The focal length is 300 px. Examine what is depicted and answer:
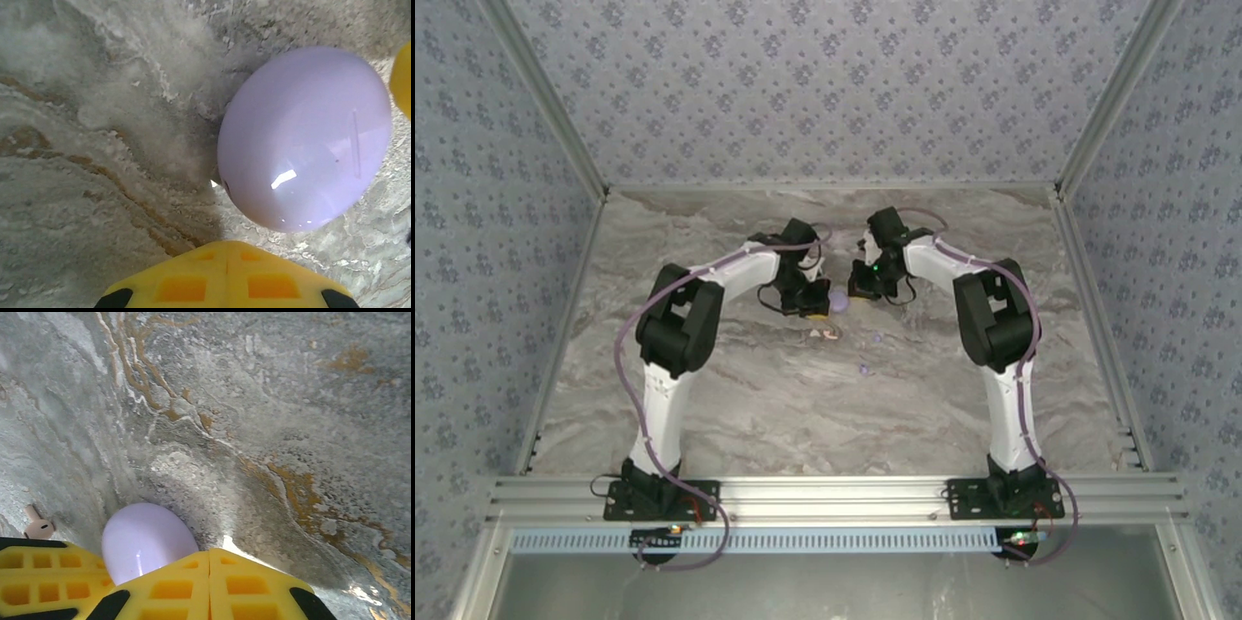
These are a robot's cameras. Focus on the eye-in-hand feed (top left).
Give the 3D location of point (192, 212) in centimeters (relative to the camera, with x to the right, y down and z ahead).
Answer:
(-0.3, 1.6, 8.6)

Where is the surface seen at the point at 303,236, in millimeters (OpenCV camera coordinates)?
(37, 31, 113)

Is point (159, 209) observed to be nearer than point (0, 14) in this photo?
No

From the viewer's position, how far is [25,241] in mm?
70

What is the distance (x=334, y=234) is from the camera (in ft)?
0.399

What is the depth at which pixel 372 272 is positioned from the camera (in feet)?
0.490

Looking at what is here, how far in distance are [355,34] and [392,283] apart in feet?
0.488

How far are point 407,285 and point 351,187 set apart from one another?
0.483 feet

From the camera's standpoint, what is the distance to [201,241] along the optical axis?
0.092 m

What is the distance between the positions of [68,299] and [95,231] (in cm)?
2.1

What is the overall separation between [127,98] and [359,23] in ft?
0.229

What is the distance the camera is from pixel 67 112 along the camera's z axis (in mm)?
63

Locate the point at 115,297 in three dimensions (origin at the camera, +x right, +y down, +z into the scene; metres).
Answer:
(-0.018, 0.029, 0.062)

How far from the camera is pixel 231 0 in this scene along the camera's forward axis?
67 mm

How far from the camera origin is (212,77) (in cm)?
7.3

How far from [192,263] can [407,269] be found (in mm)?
156

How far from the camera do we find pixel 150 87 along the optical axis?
0.222 feet

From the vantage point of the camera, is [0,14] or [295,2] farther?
[295,2]

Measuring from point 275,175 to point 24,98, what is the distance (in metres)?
0.052

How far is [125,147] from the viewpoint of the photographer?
0.232 feet
